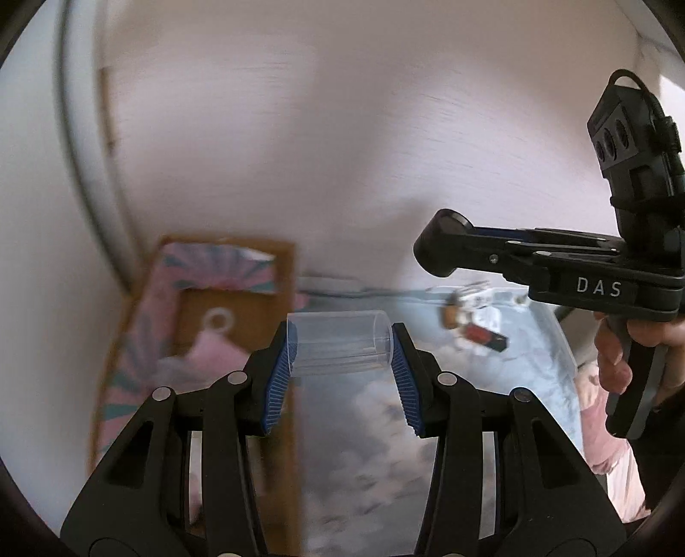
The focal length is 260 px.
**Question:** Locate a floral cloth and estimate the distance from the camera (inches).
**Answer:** column 385, row 428, 10.9 inches

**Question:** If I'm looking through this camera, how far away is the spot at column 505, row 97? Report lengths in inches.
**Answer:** The camera is 7.0 inches from the spot at column 505, row 97.

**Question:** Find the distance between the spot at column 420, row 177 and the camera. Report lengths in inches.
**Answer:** It's 9.4 inches away.

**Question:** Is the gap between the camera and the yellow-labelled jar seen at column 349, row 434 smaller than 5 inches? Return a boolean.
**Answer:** I can't see the yellow-labelled jar here.

